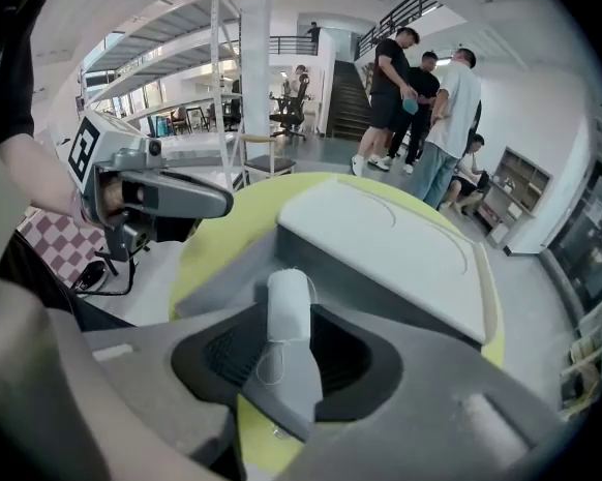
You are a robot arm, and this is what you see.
camera distance difference the surface at (308, 124) vs the table @ (208, 250) - 325.0 cm
the surface at (295, 227) observed depth - 16.0 cm
excess range of the surface at (236, 114) relative to the surface at (401, 196) - 198.3 cm
closest to lens, the surface at (203, 246) or the surface at (339, 218) - The surface at (339, 218)
camera range to the surface at (357, 166) - 170.2 cm
